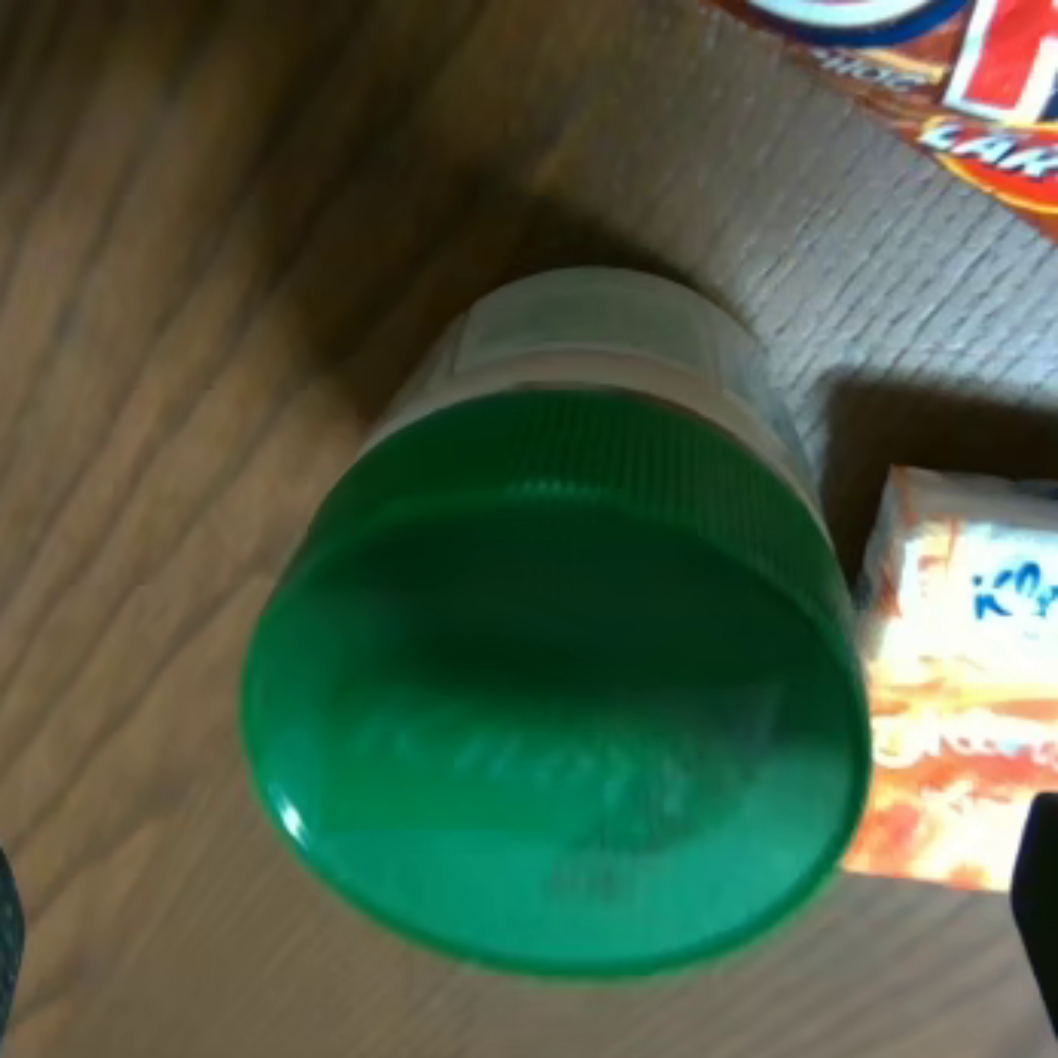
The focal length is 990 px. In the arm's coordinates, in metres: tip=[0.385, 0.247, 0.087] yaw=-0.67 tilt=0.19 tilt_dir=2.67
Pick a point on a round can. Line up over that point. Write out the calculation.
Round can: pixel (553, 714)
Where the gripper would land: (512, 824)
Gap right in the image ≈ 0.004 m
Gap up in the image ≈ 0.015 m
Image right, in the arm's axes = (cos(yaw), sin(yaw)) = (cos(-0.67), sin(-0.67)) = (0.784, -0.621)
Image up, in the arm's axes = (-sin(yaw), cos(yaw)) = (0.621, 0.784)
Move = gap right × image right + gap up × image up = 0.004 × (0.784, -0.621) + 0.015 × (0.621, 0.784) = (0.012, 0.009) m
Target = tip + move = (0.385, 0.247) + (0.012, 0.009) = (0.397, 0.256) m
Distance to move = √(0.012² + 0.009²) = 0.015 m
Lined up to begin with (within 0.02 m)? 0.015 < 0.02, so yes
